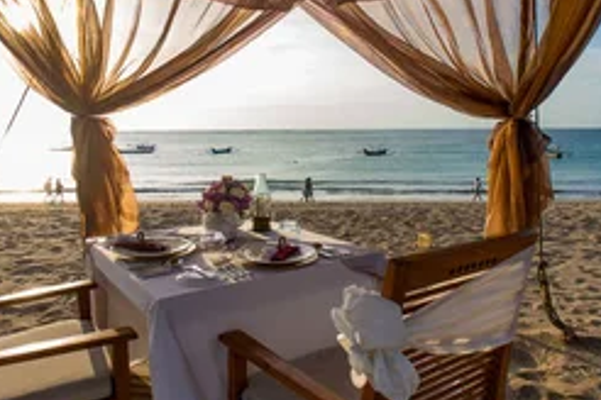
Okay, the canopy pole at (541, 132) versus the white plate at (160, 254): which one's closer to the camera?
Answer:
the white plate
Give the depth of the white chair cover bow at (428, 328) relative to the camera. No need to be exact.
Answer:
approximately 1.3 meters
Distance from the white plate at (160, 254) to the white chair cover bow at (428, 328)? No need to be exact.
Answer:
approximately 0.9 meters
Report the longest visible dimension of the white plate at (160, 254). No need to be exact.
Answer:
approximately 0.3 meters
